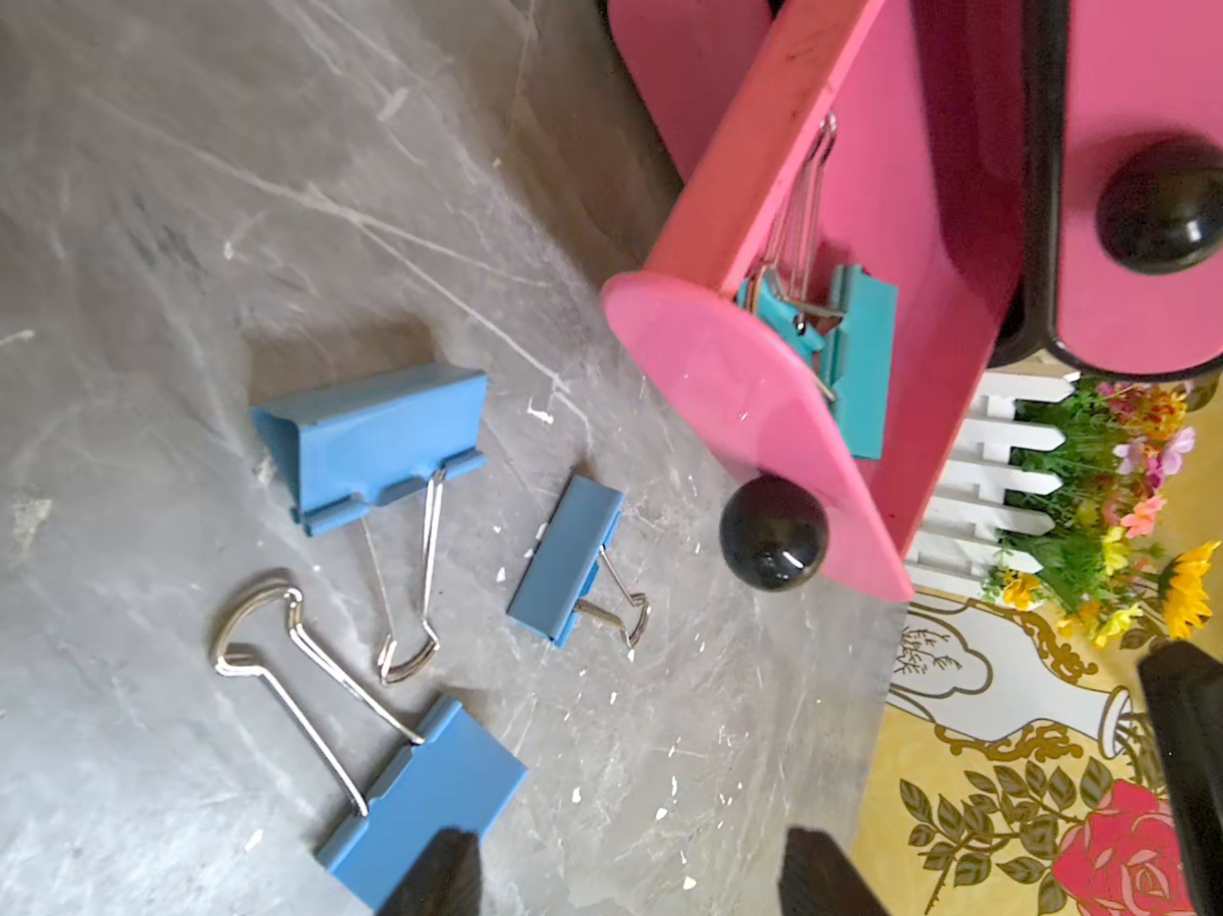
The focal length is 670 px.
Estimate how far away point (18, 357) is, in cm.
11.3
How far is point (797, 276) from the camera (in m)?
0.189
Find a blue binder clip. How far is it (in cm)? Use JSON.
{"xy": [552, 596], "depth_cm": 21.9}
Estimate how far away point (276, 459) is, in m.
0.148
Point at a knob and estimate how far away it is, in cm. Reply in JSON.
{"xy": [1173, 195], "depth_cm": 16.8}
